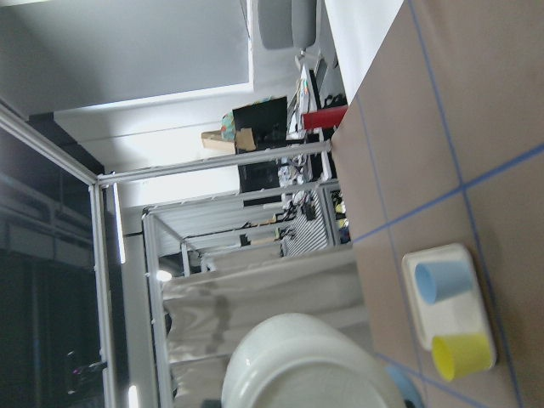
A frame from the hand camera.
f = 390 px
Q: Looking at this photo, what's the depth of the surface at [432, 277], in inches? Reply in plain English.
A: The surface at [432, 277] is at a depth of 26.1 in.
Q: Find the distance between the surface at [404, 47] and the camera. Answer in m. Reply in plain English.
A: Measured from the camera, the surface at [404, 47] is 0.791 m away.
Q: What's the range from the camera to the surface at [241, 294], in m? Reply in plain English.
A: In this image, the depth of the surface at [241, 294] is roughly 1.416 m.
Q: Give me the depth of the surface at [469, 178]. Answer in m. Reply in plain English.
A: The surface at [469, 178] sits 0.625 m from the camera.
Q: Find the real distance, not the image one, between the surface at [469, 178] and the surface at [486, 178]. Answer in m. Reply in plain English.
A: The 3D distance between the surface at [469, 178] and the surface at [486, 178] comes to 0.040 m.
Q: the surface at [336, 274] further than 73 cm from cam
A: yes
